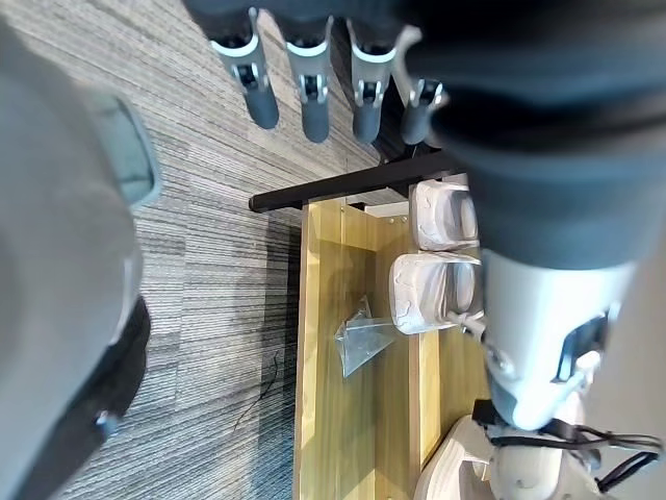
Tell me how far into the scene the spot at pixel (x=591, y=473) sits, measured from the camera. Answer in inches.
approx. 9.8 inches
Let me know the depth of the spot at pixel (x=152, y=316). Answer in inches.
approx. 17.2 inches
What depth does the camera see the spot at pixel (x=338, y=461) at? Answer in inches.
approx. 22.5 inches
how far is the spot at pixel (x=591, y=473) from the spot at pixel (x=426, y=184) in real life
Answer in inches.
approx. 11.9 inches
